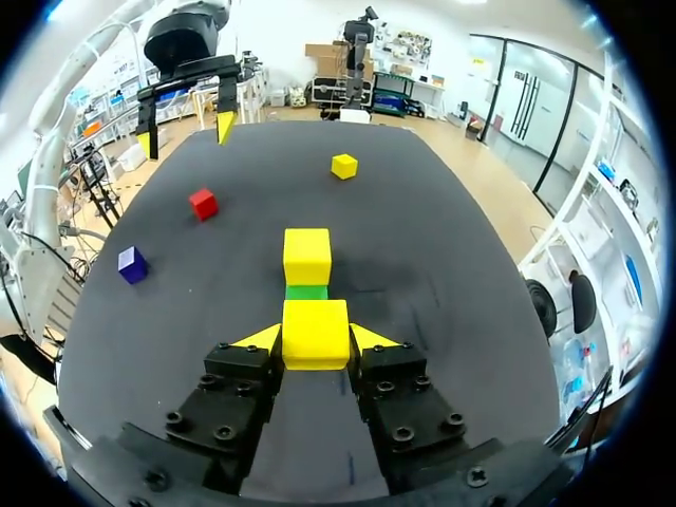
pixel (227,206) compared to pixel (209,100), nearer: pixel (227,206)
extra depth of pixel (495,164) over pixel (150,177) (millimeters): 2104
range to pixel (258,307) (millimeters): 207
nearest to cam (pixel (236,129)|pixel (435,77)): pixel (236,129)
